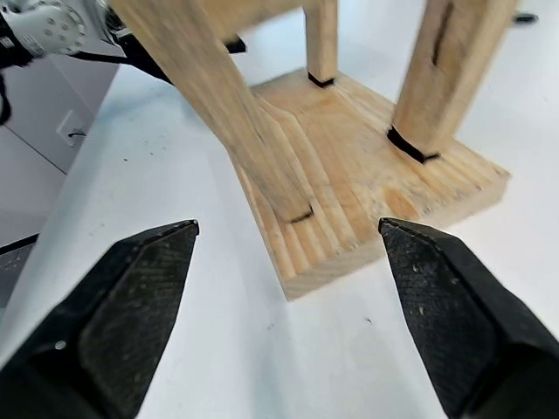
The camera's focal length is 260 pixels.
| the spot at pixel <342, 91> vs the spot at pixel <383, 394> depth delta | 14.2 cm |
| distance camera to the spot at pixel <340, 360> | 12.5 cm |
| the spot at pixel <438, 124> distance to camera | 14.9 cm |
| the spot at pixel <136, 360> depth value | 6.3 cm |
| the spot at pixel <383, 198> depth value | 15.6 cm |
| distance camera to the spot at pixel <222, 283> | 16.6 cm |
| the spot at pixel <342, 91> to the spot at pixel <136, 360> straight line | 26.3 cm |
